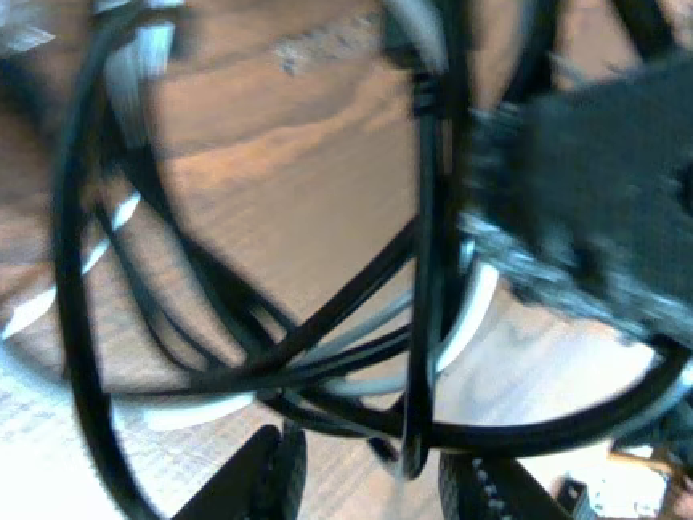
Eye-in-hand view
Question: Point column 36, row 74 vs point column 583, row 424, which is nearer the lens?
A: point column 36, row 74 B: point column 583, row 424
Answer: B

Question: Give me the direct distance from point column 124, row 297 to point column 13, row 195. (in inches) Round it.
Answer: 2 in

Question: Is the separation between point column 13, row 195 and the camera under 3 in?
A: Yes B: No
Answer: B

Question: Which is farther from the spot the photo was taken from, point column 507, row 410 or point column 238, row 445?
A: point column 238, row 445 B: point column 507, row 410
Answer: B

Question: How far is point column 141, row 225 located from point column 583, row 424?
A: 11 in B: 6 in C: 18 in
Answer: B

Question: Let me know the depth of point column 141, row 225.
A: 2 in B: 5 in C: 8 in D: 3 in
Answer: C

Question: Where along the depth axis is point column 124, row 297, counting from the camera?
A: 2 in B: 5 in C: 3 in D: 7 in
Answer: D

